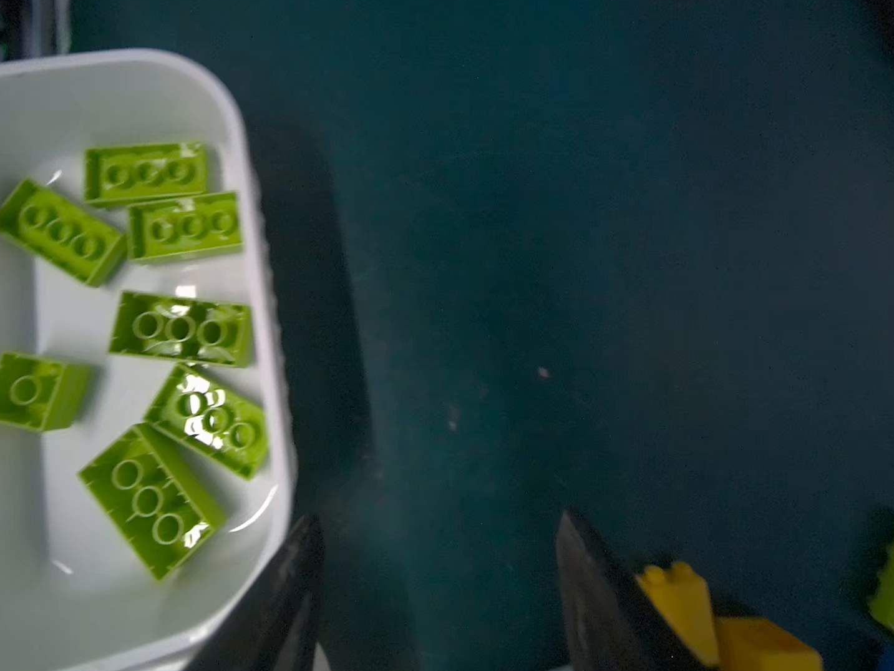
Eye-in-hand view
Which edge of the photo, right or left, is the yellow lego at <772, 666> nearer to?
right

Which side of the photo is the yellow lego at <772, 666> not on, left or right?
left

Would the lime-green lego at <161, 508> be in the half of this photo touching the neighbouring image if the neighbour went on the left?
yes

